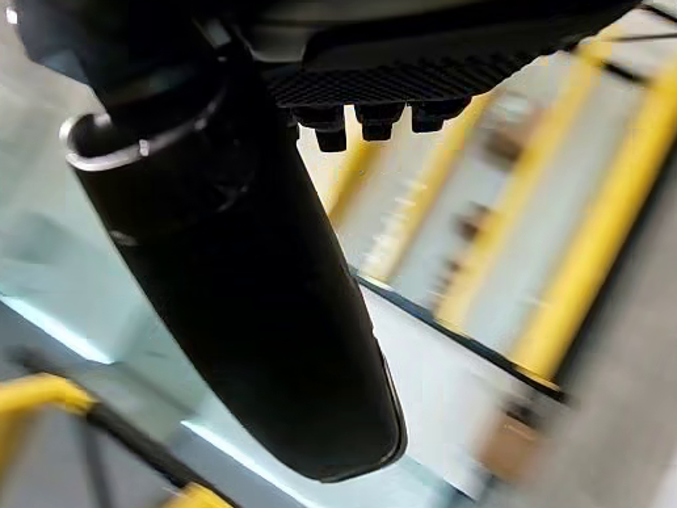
I want the depth gap: how far behind pixel 117,96 is pixel 347,397? Use inches. Leave out the unit. 1.2
What distance is pixel 337,265 from the camera at? Use inches. Leave out the unit. 2.7
Which is nearer to us in this shot, pixel 495,72 or pixel 379,127? pixel 495,72
Find the distance between pixel 495,72 and pixel 117,96. Use inches. Leave out the unit. 2.2
How far from the camera would you say pixel 333,389 is? Use inches. Leave out the unit. 3.1
